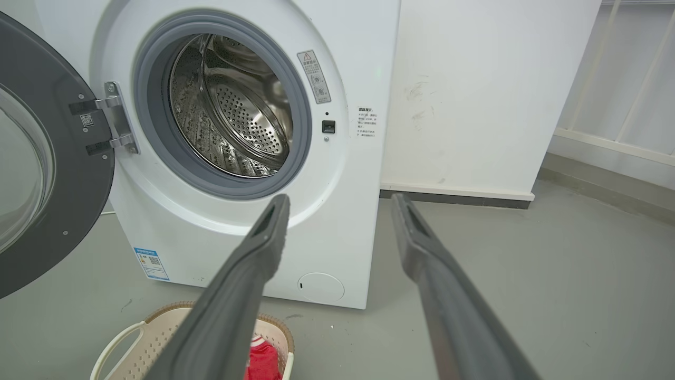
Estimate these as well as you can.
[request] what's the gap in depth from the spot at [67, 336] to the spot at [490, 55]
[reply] 24.9 cm.
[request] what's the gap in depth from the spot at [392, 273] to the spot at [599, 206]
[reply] 32.4 cm.
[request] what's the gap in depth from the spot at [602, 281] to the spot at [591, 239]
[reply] 16.6 cm.
